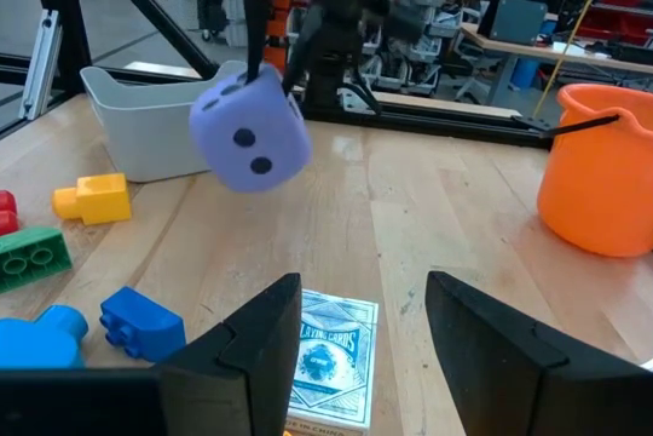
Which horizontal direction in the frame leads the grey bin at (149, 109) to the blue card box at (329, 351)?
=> right
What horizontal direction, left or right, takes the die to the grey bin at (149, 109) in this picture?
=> left
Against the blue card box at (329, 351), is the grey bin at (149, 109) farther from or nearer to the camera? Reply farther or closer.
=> farther
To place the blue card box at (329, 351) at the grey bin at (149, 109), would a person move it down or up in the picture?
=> up
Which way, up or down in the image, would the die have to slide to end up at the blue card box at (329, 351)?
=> down
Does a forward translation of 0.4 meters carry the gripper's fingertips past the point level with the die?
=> yes
